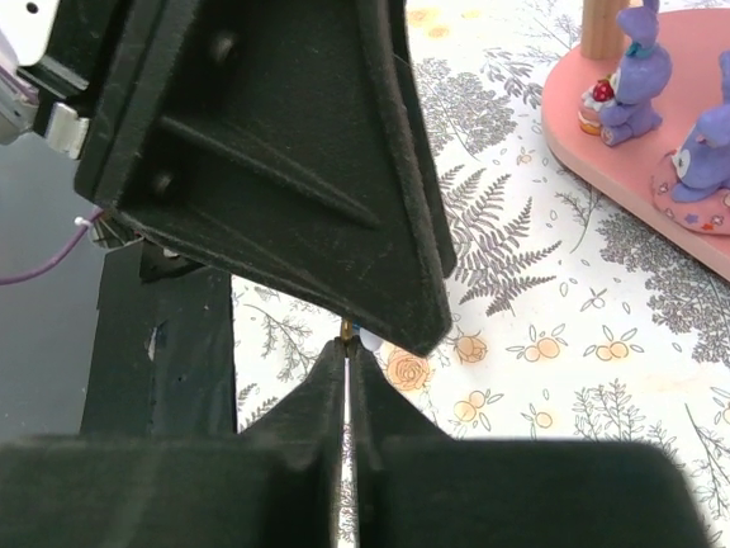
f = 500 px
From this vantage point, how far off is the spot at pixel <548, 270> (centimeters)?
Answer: 31.7 cm.
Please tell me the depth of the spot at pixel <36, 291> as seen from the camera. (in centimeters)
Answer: 44.9 cm.
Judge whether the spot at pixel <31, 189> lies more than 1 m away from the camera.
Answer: No.
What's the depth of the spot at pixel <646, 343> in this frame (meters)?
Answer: 0.274 m.
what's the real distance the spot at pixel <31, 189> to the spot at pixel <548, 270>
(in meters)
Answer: 0.561 m.
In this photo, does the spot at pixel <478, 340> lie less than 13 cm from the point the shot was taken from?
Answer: No.
